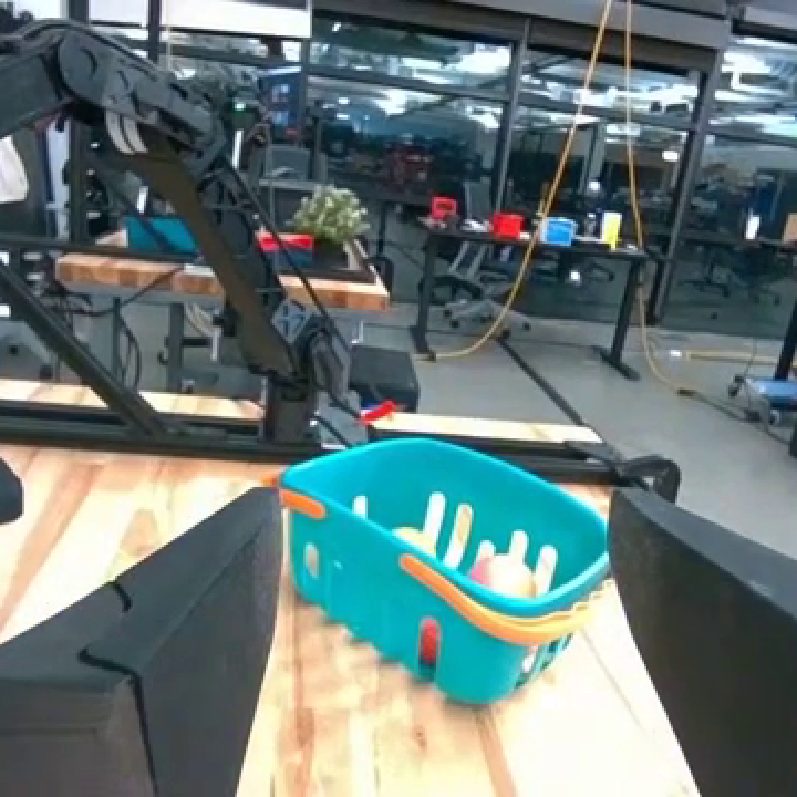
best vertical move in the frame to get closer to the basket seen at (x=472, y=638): down
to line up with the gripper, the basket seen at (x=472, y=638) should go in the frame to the left.
